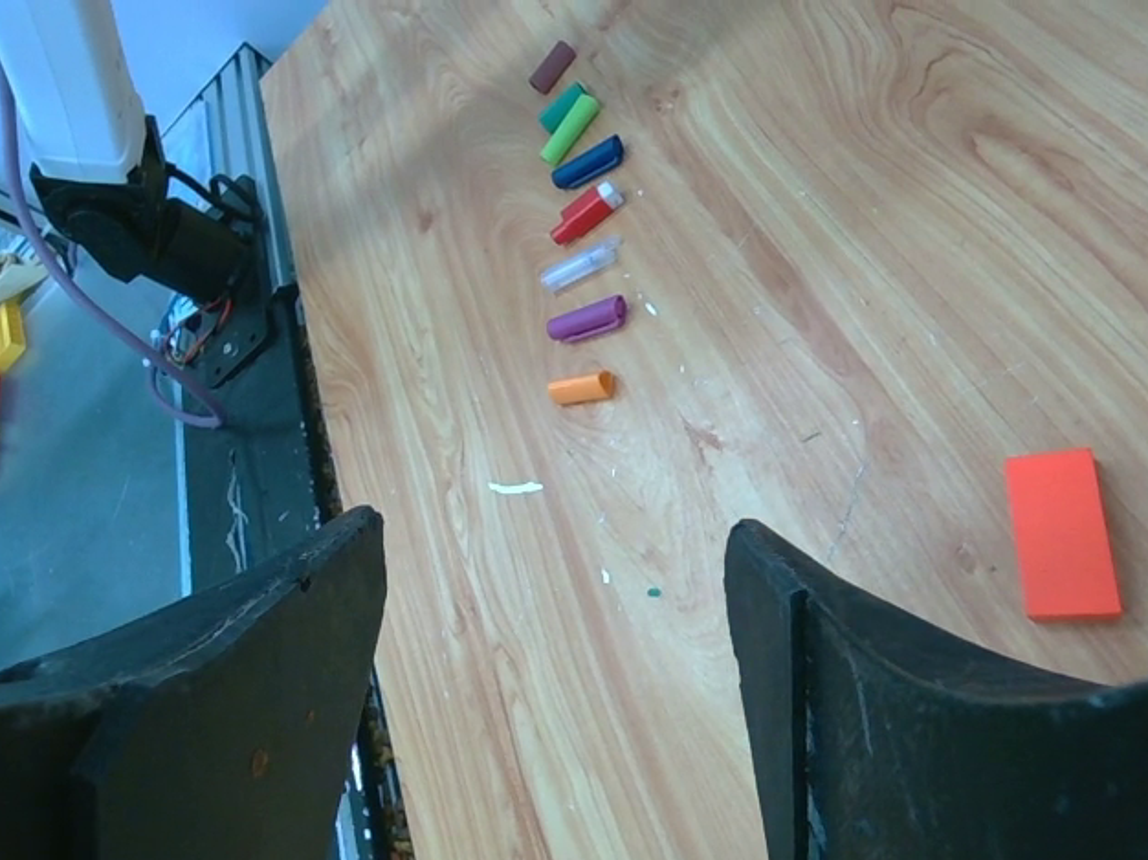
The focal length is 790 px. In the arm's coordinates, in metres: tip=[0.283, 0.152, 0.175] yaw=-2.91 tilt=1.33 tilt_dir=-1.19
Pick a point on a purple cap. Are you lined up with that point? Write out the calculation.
Purple cap: at (595, 319)
Going straight down, the gripper lands at: (811, 647)
Offset right in the picture ≈ -0.084 m
Offset up in the picture ≈ 0.158 m
Picture right, in the arm's axes = (cos(yaw), sin(yaw)) = (cos(-2.91), sin(-2.91)) = (-0.973, -0.230)
Picture up, in the arm's axes = (-sin(yaw), cos(yaw)) = (0.230, -0.973)
Move = offset right · picture right + offset up · picture up = -0.084 · (-0.973, -0.230) + 0.158 · (0.230, -0.973) = (0.118, -0.134) m
New position = tip + move = (0.283, 0.152) + (0.118, -0.134) = (0.401, 0.018) m
Length of the move = √(0.118² + (-0.134)²) = 0.179 m
Lined up (within 0.02 m)? 0.179 ≥ 0.02, so no
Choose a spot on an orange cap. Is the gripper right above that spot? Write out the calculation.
Orange cap: at (584, 389)
Going straight down, the gripper lands at: (811, 647)
Offset right in the picture ≈ -0.090 m
Offset up in the picture ≈ 0.123 m
Picture right, in the arm's axes = (cos(yaw), sin(yaw)) = (cos(-2.91), sin(-2.91)) = (-0.973, -0.230)
Picture up, in the arm's axes = (-sin(yaw), cos(yaw)) = (0.230, -0.973)
Move = offset right · picture right + offset up · picture up = -0.090 · (-0.973, -0.230) + 0.123 · (0.230, -0.973) = (0.116, -0.099) m
New position = tip + move = (0.283, 0.152) + (0.116, -0.099) = (0.399, 0.053) m
Length of the move = √(0.116² + (-0.099)²) = 0.153 m
Lined up (within 0.02 m)? 0.153 ≥ 0.02, so no
